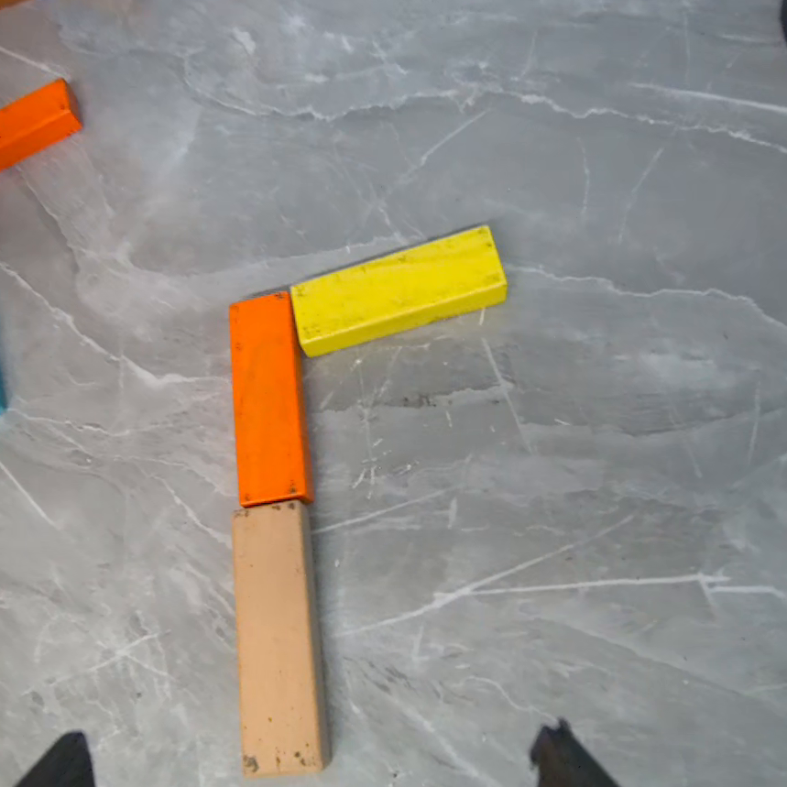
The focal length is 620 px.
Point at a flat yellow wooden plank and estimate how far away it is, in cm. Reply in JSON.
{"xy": [397, 289], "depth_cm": 26.6}
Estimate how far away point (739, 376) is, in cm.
23.5
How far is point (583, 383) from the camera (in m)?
0.248
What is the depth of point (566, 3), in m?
0.316
